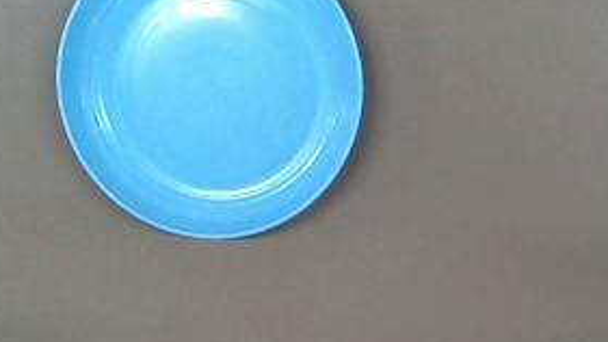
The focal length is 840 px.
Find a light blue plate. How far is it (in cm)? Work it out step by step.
Position in the image: (213, 83)
Edges: (57, 83), (364, 83)
Size in the image = 364 − 57 = 307 px
Physical size ≈ 20.0 cm
Distance = focal length × physical size / size in the image = 840 × 20.0 / 307 = 54.7 cm
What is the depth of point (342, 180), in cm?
57.5
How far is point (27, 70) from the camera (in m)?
0.56
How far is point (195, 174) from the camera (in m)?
0.57
